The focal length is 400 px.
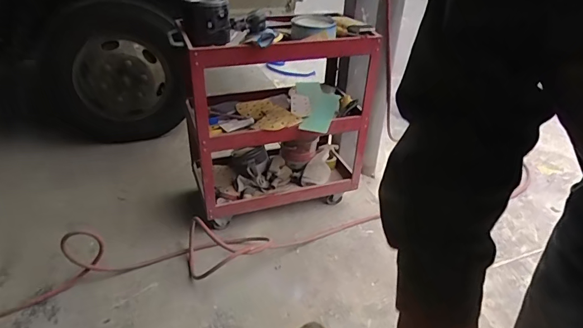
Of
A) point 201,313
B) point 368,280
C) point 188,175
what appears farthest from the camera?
point 188,175

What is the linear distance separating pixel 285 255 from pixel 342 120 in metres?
0.524

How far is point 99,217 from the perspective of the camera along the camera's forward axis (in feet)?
4.979

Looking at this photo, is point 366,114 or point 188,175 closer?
point 366,114

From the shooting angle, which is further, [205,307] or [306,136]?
[306,136]

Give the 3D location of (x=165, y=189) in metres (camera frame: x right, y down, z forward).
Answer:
(-0.527, 0.109, 1.683)

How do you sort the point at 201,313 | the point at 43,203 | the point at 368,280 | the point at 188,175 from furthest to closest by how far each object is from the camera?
the point at 188,175
the point at 43,203
the point at 368,280
the point at 201,313

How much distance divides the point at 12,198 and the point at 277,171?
99.4 cm

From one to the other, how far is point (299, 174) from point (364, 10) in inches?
26.75

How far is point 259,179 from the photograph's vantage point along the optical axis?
1577mm

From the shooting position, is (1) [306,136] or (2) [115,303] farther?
(1) [306,136]

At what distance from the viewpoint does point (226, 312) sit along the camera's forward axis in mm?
1240

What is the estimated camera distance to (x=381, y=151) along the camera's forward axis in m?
1.959

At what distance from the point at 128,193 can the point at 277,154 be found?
0.635 metres

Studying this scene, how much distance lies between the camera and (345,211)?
1.729 metres

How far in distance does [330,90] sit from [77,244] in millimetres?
1106

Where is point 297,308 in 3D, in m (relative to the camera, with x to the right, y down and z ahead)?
(0.020, 0.456, 1.265)

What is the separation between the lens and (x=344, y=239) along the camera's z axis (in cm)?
152.9

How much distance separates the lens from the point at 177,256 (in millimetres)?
1398

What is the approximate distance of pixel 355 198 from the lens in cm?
176.9

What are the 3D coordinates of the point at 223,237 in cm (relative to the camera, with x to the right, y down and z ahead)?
(-25.2, 27.3, 149.6)

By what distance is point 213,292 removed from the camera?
1281mm

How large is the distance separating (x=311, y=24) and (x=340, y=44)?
126 millimetres
